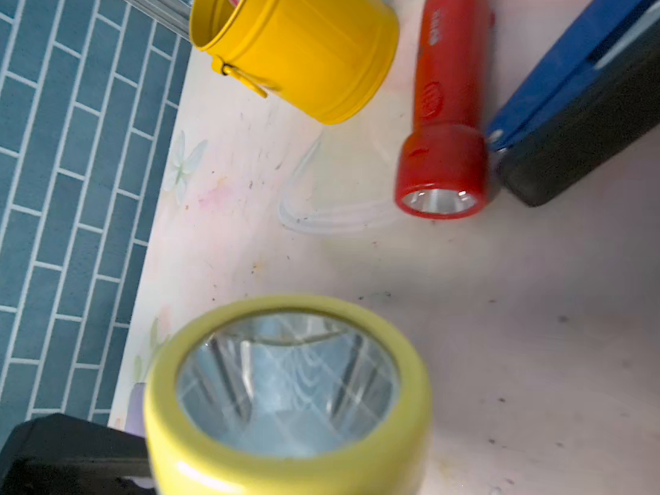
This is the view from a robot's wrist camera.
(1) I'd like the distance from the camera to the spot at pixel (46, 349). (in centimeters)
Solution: 53.4 centimeters
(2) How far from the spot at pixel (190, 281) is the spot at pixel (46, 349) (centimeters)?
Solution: 27.7 centimeters
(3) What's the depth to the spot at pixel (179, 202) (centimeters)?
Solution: 52.2 centimeters
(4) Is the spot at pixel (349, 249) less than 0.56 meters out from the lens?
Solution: yes
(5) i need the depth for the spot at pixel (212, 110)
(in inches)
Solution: 19.8 inches
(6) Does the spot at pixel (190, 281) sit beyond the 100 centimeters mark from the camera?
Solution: no
